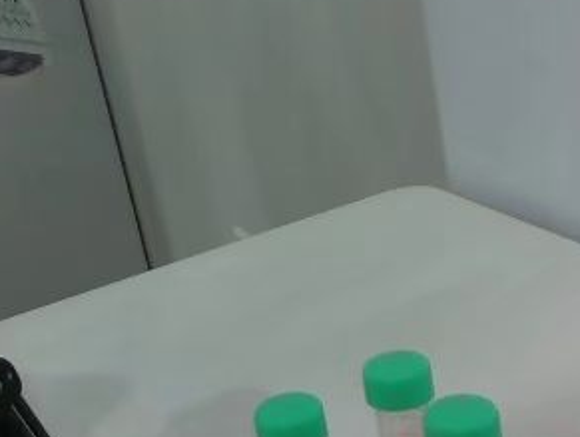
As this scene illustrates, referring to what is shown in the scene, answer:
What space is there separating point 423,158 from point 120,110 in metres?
0.987

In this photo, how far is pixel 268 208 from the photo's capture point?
1.656 meters

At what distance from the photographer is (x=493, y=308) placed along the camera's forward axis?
0.690m

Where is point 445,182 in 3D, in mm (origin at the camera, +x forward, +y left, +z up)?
(894, -114, 26)

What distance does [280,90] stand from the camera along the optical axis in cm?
149.7

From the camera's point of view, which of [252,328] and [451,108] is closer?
[252,328]

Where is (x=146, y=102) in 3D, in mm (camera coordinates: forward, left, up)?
(1962, 235, 189)

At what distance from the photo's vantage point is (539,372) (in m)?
0.616

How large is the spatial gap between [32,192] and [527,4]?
1.544 meters

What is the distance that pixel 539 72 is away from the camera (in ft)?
2.441

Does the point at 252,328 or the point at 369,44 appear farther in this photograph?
the point at 369,44

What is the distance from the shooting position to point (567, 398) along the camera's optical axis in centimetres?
58.9

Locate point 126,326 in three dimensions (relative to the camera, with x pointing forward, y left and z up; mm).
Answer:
(756, 103, -68)

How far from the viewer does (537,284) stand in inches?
27.98

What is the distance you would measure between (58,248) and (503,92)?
1.531 m

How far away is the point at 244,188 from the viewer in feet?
5.620

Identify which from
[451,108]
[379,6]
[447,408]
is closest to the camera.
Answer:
[447,408]

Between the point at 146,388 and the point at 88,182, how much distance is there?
5.063 ft

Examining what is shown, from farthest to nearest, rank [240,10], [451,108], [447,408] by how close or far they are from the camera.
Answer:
[240,10]
[451,108]
[447,408]

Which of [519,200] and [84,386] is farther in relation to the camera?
[519,200]

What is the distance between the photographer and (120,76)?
2.045 metres

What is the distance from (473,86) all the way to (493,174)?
2.40 inches

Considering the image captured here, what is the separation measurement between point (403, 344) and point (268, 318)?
0.098m
